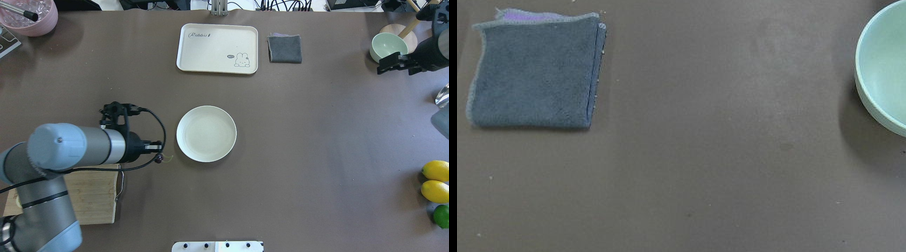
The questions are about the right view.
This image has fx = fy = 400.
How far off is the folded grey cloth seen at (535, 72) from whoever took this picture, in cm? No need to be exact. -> Estimated at 41 cm.
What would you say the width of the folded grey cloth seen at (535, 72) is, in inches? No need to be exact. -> Somewhere near 5 in.
